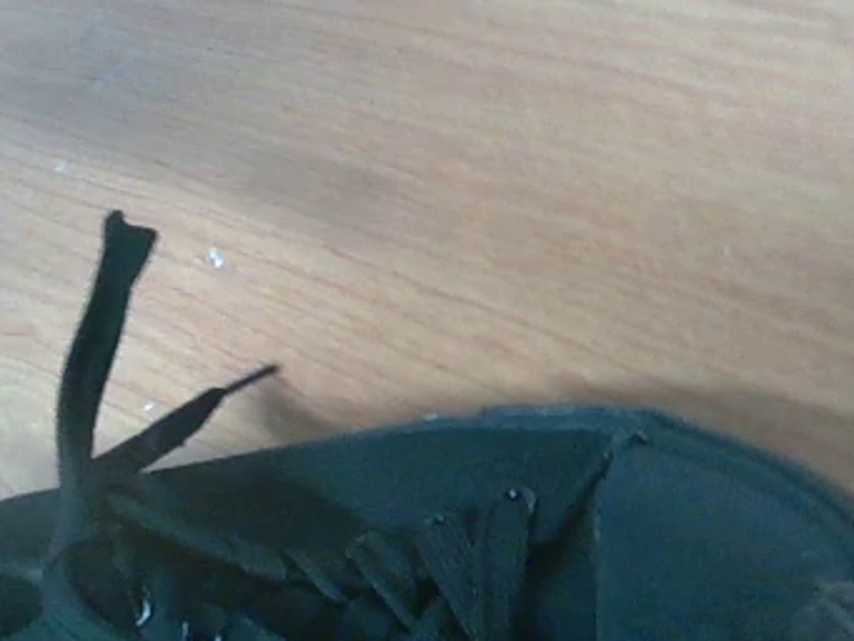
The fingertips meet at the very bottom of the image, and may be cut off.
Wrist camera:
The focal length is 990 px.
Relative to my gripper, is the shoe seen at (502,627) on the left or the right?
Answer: Right.
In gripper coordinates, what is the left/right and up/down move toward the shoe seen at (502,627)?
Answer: 0.026m to the right / 0.060m down.
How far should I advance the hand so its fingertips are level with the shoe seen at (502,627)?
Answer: 0.061m.
